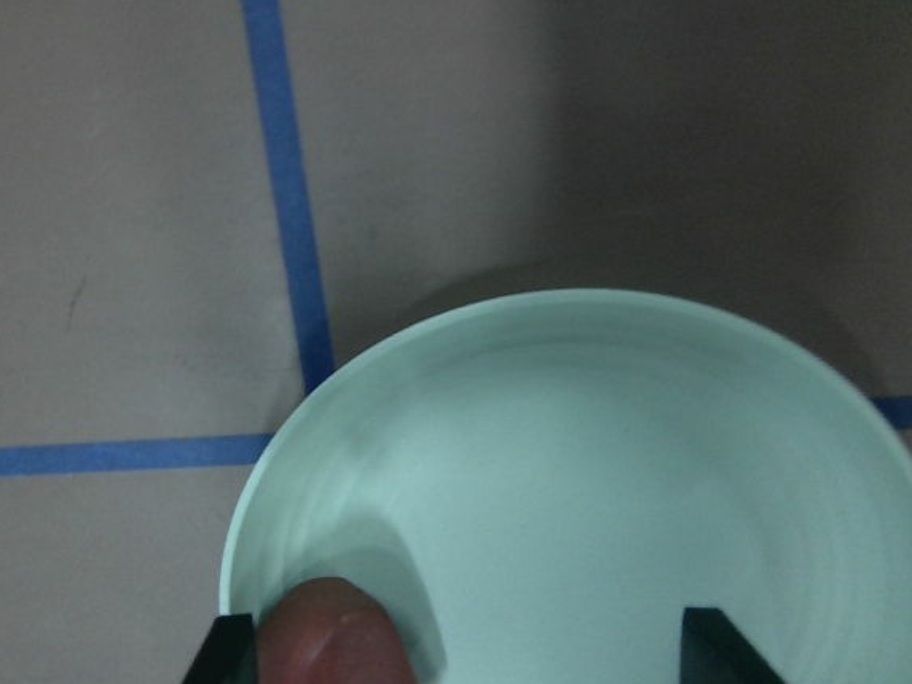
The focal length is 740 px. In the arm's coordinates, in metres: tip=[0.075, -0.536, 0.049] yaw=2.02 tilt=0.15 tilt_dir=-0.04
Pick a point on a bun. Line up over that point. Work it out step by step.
Bun: pixel (345, 673)
Where the gripper would land: (463, 526)
Gap right in the picture ≈ -0.029 m
Gap up in the picture ≈ -0.021 m
Picture right, in the arm's axes = (cos(yaw), sin(yaw)) = (cos(2.02), sin(2.02)) = (-0.434, 0.901)
Picture up, in the arm's axes = (-sin(yaw), cos(yaw)) = (-0.901, -0.434)
Move = gap right × picture right + gap up × picture up = -0.029 × (-0.434, 0.901) + (-0.021) × (-0.901, -0.434) = (0.032, -0.017) m
New position = tip + move = (0.075, -0.536) + (0.032, -0.017) = (0.107, -0.553) m
Length of the move = √(0.032² + (-0.017)²) = 0.036 m
Lined up to begin with (within 0.02 m)? 0.036 ≥ 0.02, so no
